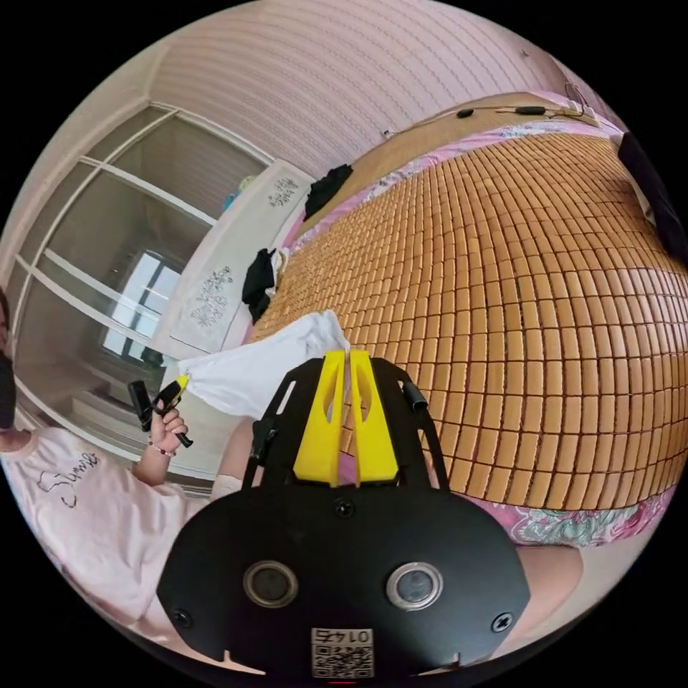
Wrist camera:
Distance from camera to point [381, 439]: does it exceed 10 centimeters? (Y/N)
N

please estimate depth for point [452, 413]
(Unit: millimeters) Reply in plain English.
From the lens, point [452, 413] is about 219 millimeters away.

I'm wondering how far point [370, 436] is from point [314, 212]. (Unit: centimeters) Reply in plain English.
In the real scene, point [314, 212] and point [370, 436] are separated by 148.5 centimeters, point to point.

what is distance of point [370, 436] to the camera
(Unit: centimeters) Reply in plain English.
Seen from the camera, point [370, 436] lies at a depth of 6.8 centimeters.

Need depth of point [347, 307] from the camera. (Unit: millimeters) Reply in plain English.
From the viewpoint of this photo, point [347, 307] is 463 millimeters away.

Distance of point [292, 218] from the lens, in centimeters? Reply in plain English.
Along the camera's viewing axis, point [292, 218] is 133.0 centimeters out.

